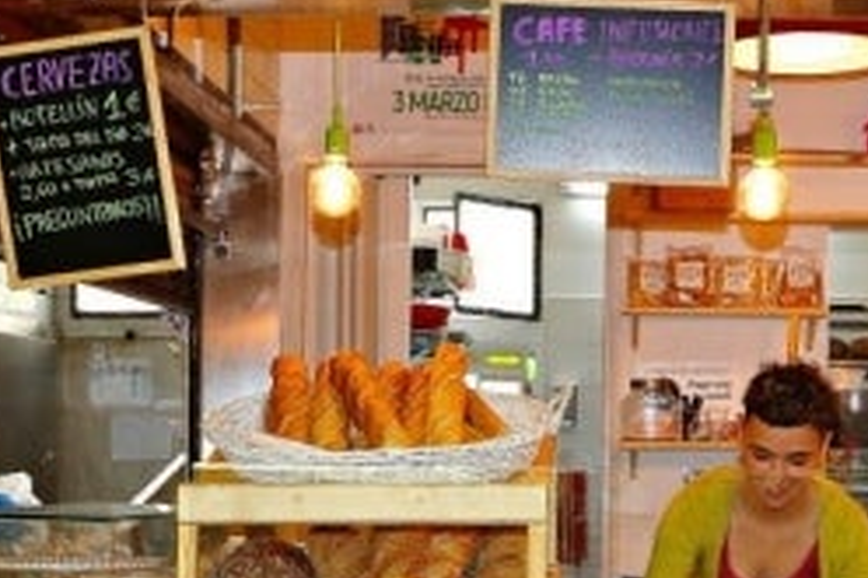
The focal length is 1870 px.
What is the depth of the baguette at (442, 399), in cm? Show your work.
Edges: (444, 339), (444, 446)
Physical span ≈ 21.1 cm
Span in the image = 446 − 339 = 107 px
Distance from the camera = focal length × physical span / span in the image = 1870 × 21.1 / 107 = 368.8 cm
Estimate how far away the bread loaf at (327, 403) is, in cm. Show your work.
Edges: (325, 356), (333, 450)
Physical span ≈ 18.7 cm
Span in the image = √((333 − 325)² + (450 − 356)²) = 94 px
Distance from the camera = focal length × physical span / span in the image = 1870 × 18.7 / 94 = 372.0 cm
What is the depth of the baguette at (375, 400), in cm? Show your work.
Edges: (355, 350), (355, 449)
Physical span ≈ 19.7 cm
Span in the image = 449 − 350 = 99 px
Distance from the camera = focal length × physical span / span in the image = 1870 × 19.7 / 99 = 372.1 cm
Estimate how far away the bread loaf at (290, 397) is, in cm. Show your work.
Edges: (290, 353), (285, 439)
Physical span ≈ 17.1 cm
Span in the image = √((290 − 285)² + (439 − 353)²) = 86 px
Distance from the camera = focal length × physical span / span in the image = 1870 × 17.1 / 86 = 371.8 cm
